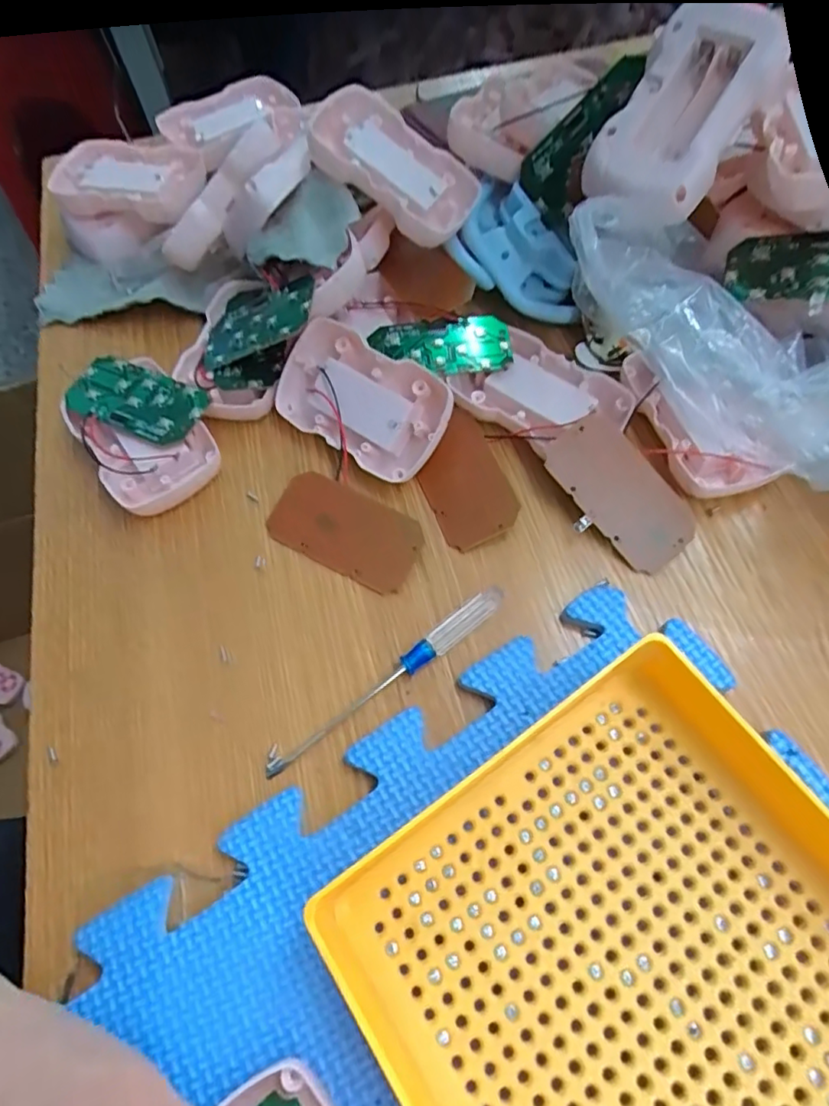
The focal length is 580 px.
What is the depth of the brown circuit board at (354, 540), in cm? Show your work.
Opposite edges: (280, 497), (412, 566)
Real size across the line of sight ≈ 7.1 cm
Size in the image = √((412 - 280)² + (566 - 497)²) = 149 px
Depth = focal length · real size / size in the image = 580 · 7.1 / 149 = 27.6 cm
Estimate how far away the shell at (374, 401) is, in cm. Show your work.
Opposite edges: (287, 361), (439, 443)
Real size across the line of sight ≈ 8.7 cm
Size in the image = √((439 - 287)² + (443 - 361)²) = 173 px
Depth = focal length · real size / size in the image = 580 · 8.7 / 173 = 29.2 cm
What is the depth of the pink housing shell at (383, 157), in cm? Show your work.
Opposite edges: (317, 106), (464, 222)
Real size across the line of sight ≈ 9.9 cm
Size in the image = √((464 - 317)² + (222 - 106)²) = 187 px
Depth = focal length · real size / size in the image = 580 · 9.9 / 187 = 30.7 cm
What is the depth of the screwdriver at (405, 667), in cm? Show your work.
Opposite edges: (265, 775), (500, 592)
Real size across the line of sight ≈ 12.5 cm
Size in the image = √((500 - 265)² + (775 - 592)²) = 298 px
Depth = focal length · real size / size in the image = 580 · 12.5 / 298 = 24.3 cm
